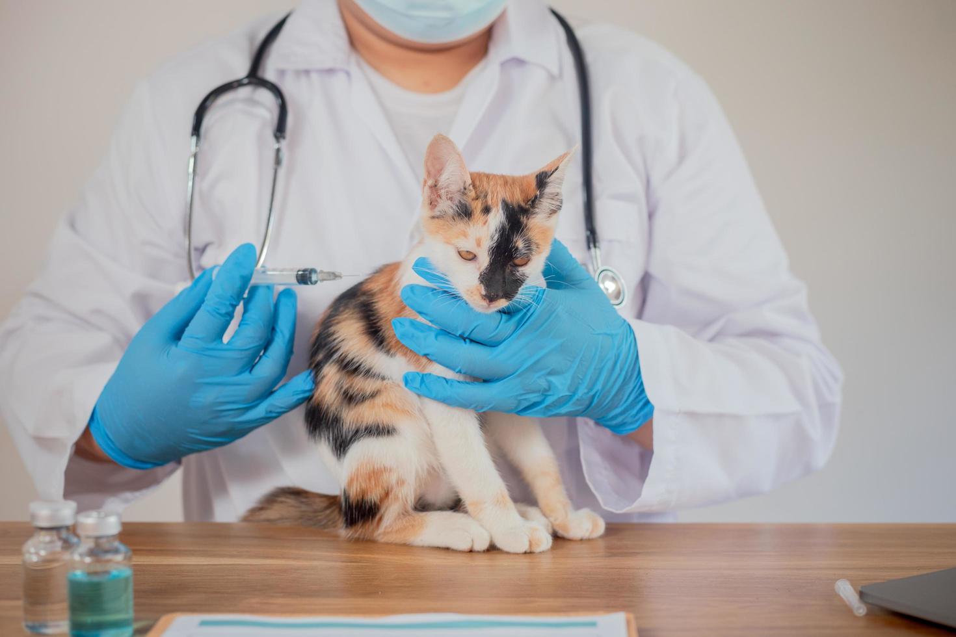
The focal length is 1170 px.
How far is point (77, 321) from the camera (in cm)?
101.0
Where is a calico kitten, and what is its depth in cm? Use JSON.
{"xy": [416, 433], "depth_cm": 84.6}
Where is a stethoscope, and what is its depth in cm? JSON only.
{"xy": [258, 81], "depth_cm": 99.2}
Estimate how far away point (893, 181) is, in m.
1.313
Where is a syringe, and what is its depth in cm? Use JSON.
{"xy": [292, 276], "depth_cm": 91.8}
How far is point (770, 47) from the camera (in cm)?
132.6
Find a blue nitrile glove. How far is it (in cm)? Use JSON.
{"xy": [530, 350], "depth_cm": 86.3}
